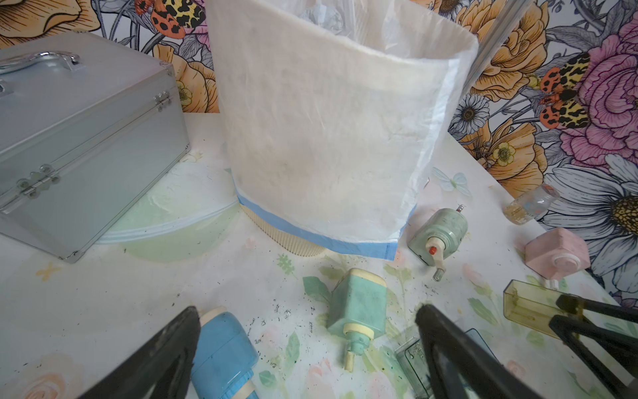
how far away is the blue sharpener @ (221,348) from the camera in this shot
21.1 cm
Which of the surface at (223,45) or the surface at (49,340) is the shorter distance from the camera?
The surface at (223,45)
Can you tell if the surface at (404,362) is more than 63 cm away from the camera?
No
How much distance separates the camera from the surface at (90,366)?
24.6 cm
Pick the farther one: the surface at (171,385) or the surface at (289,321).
The surface at (289,321)
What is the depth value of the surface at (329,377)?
28.6 cm
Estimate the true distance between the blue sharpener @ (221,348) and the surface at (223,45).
25.9 cm
